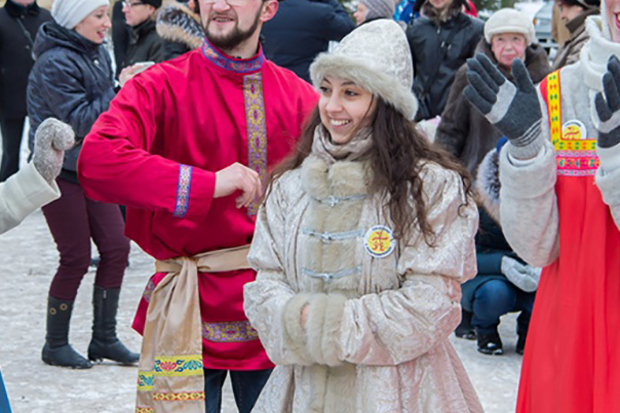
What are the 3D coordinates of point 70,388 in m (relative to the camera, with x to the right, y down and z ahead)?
(-1.15, 0.88, 6.15)

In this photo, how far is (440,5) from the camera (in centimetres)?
819

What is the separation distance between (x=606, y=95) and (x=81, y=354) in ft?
15.3

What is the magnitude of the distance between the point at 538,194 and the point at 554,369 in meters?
0.42

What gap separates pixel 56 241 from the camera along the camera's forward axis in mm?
6659

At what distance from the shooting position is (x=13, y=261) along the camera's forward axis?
8.71m

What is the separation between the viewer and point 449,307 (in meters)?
3.20

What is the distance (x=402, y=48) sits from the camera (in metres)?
3.39

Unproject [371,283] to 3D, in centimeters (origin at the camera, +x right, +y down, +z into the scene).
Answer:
(15, 19, 324)

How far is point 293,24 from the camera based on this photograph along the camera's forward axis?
9.22m

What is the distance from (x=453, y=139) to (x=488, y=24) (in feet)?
2.09

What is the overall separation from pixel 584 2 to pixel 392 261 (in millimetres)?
3539

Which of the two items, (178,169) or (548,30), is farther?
(548,30)

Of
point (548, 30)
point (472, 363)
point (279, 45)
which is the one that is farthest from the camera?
point (548, 30)

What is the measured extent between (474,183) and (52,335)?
342 cm

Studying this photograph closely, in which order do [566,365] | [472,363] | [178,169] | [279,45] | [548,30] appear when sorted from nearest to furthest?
[566,365], [178,169], [472,363], [279,45], [548,30]

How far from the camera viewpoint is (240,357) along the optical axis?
145 inches

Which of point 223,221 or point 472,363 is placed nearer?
point 223,221

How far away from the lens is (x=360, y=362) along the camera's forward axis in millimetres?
3148

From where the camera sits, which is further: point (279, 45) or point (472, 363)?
point (279, 45)

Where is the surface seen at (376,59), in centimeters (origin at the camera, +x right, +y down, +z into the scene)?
(17, -37, 330)

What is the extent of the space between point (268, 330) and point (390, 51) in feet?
2.57

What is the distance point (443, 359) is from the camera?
3297 mm
